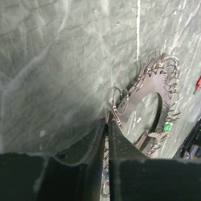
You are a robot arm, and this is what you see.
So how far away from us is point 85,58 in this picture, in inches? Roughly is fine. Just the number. 5
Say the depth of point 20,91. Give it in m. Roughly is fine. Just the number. 0.09
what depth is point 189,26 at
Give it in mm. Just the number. 227
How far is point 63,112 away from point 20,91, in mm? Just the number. 33
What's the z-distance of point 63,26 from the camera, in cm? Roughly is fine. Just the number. 10
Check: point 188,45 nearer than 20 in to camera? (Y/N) Y
